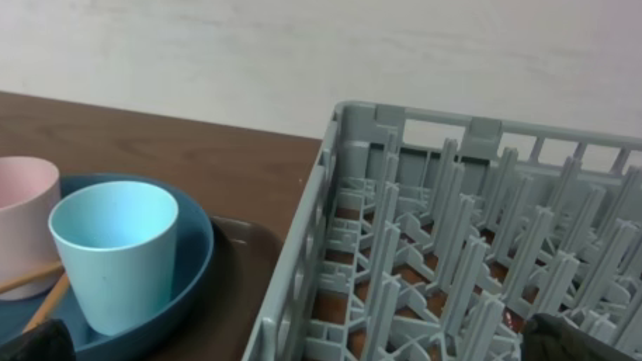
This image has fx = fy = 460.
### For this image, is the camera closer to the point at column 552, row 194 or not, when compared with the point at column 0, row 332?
No

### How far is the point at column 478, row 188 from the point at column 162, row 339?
~33.0cm

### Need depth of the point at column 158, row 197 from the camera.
~29.5cm

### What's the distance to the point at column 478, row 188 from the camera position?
~46.6cm

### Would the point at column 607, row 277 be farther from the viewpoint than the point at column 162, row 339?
Yes

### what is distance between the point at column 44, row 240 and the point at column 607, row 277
~39.8cm

